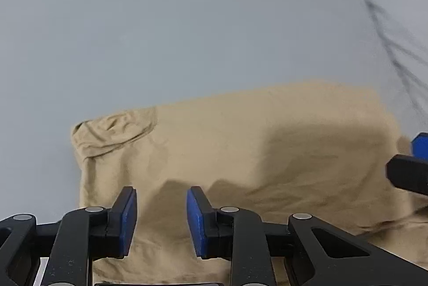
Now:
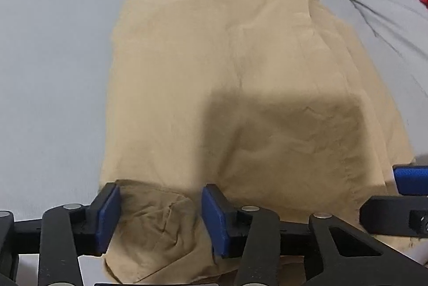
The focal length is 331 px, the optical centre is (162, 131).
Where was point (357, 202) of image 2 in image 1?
hidden
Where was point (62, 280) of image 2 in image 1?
on the gripper
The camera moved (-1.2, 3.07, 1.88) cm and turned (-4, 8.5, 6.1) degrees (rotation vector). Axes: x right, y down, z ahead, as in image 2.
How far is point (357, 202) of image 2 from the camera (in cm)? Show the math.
In image 1: hidden, so can't triangulate
Depth ≈ 14.8 cm
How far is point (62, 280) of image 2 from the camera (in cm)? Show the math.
In image 1: it moves with the camera, so can't triangulate
Depth ≈ 6.6 cm
